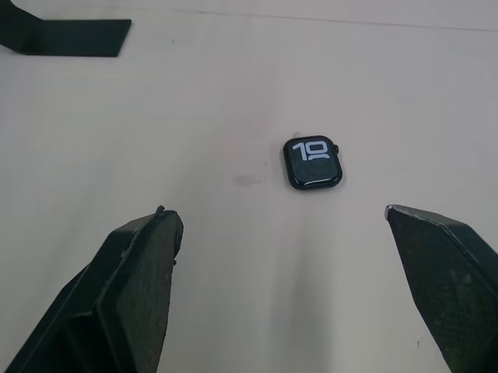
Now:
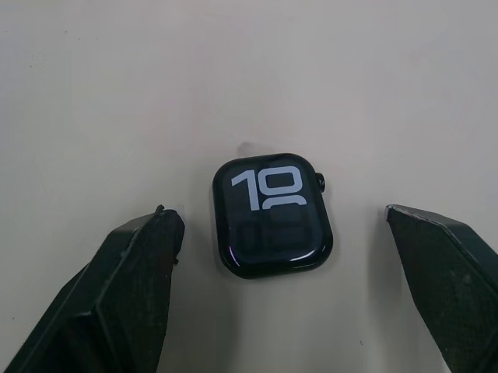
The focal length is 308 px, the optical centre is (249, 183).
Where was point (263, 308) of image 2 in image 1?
[308, 204]
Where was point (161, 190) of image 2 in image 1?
[255, 153]
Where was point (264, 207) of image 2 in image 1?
[309, 158]
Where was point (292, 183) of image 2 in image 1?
[322, 148]
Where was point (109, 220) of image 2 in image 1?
[231, 165]
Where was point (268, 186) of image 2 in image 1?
[310, 149]
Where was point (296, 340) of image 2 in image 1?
[324, 217]
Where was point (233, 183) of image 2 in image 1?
[293, 148]
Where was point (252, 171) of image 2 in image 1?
[302, 143]
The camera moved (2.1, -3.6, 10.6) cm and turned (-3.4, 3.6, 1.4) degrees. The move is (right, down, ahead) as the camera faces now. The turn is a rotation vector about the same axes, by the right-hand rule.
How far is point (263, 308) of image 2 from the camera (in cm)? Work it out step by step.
In image 1: (308, 204)
Lens distortion: small
Without the rotation = (308, 204) rotated by (3.4, -3.6, -1.4) degrees = (288, 184)
Shift in y = 184 − 308 = -124 px
Pixels from centre = 184 − 183 = 1 px
Depth = (focal length × move down − pixels from centre × move ahead) / shift = (308 × (-3.6) − 1 × 10.6) / (-124) = (-1108.8 − 10.6) / (-124) = -1119.4 / (-124) = 9.0 cm
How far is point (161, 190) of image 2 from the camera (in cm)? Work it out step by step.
In image 1: (255, 153)
Lens distortion: small
Without the rotation = (255, 153) rotated by (3.4, -3.6, -1.4) degrees = (235, 134)
Shift in x = 235 − 161 = 74 px
Pixels from centre = 235 − 249 = -14 px
Depth = (focal length × move right − pixels from centre × move ahead) / shift = (308 × 2.1 − (-14) × 10.6) / 74 = (646.8 − (-148.4)) / 74 = 795.2 / 74 = 10.7 cm
